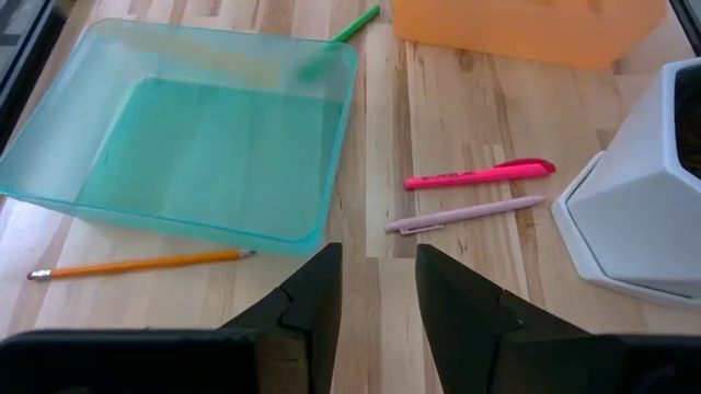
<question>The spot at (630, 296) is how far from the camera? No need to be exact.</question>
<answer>0.28 metres</answer>
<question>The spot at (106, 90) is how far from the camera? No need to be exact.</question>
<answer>0.35 metres</answer>
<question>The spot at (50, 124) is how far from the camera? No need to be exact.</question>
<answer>0.30 metres</answer>
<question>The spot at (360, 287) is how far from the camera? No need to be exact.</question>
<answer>0.29 metres</answer>
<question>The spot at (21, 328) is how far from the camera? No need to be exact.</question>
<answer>0.28 metres</answer>
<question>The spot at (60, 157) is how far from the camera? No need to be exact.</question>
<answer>0.31 metres</answer>
